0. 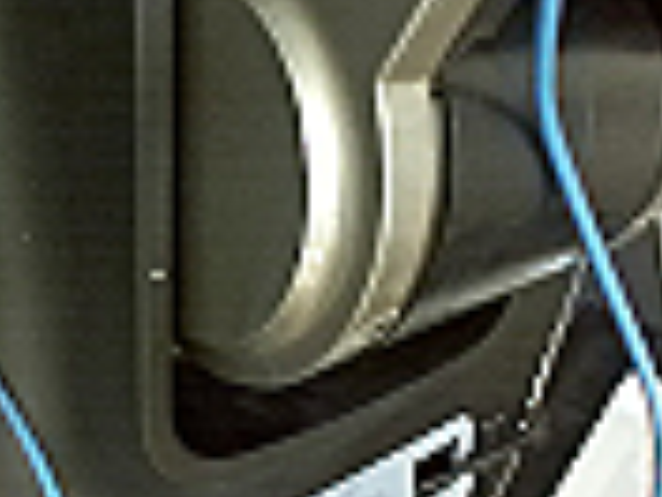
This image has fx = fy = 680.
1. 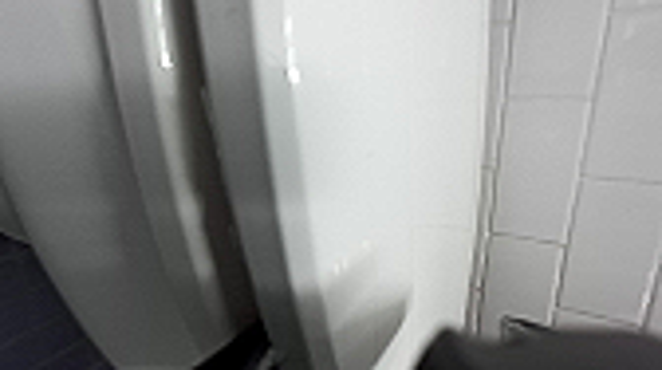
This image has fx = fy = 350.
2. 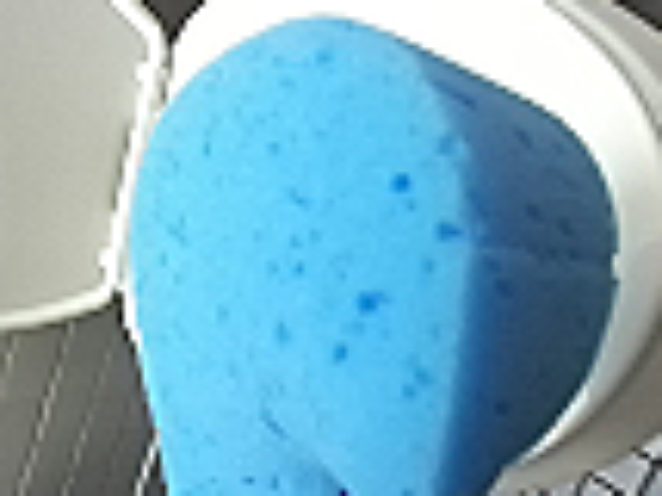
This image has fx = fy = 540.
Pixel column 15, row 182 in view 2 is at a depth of 19.5 in.
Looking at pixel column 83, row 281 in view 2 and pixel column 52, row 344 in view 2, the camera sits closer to pixel column 83, row 281 in view 2.
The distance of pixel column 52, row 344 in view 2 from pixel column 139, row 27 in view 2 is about 20.9 in.
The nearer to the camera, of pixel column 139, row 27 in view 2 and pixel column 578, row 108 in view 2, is pixel column 578, row 108 in view 2.
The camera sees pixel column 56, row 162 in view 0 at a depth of 6.7 in.
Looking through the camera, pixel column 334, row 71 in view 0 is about 5.6 in away.
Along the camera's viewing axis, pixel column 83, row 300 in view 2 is 20.7 in out.
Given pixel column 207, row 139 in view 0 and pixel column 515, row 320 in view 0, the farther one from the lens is pixel column 515, row 320 in view 0.
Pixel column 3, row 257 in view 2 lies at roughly 19.5 in from the camera.
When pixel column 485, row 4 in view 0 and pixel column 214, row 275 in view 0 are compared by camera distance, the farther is pixel column 214, row 275 in view 0.
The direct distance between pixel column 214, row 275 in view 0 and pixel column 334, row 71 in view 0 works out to 2.4 in.
